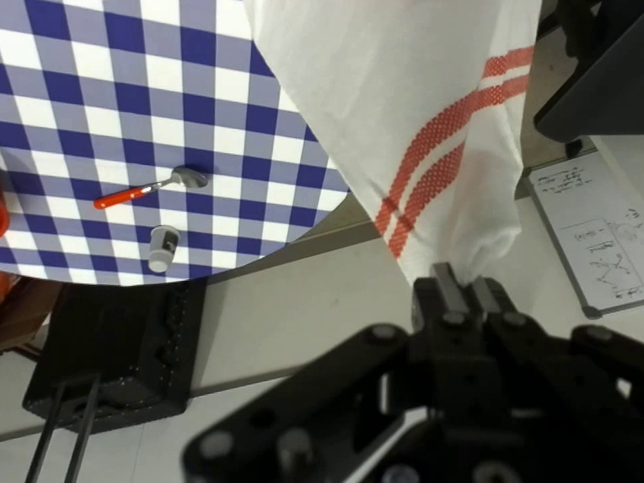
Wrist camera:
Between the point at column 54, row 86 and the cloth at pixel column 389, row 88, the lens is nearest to the cloth at pixel column 389, row 88.
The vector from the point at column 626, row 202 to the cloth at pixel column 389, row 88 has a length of 154 centimeters.
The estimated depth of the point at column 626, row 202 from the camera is 142 centimeters.
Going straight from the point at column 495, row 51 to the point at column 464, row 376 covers 12 centimeters.
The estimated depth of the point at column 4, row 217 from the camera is 73 centimeters.
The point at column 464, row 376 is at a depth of 10 centimeters.
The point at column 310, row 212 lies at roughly 80 centimeters from the camera.
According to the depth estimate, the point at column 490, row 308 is 14 centimeters from the camera.
